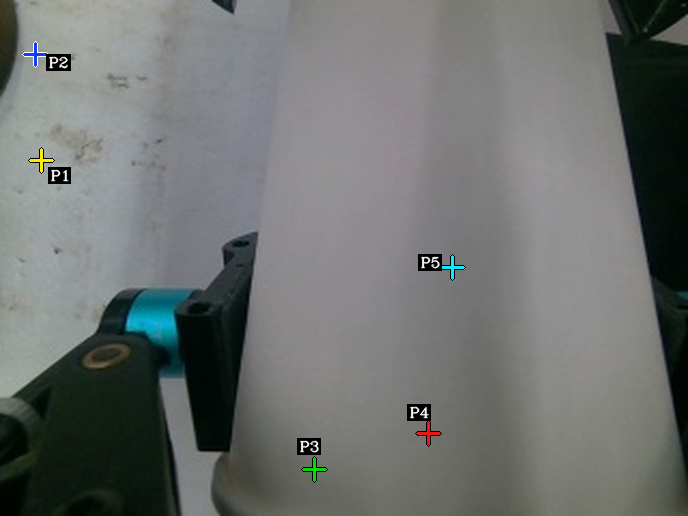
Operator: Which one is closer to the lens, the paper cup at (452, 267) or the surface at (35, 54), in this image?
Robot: paper cup at (452, 267)
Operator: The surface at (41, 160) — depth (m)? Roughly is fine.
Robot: 0.20
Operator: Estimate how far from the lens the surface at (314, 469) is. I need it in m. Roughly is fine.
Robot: 0.06
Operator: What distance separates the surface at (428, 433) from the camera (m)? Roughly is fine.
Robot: 0.06
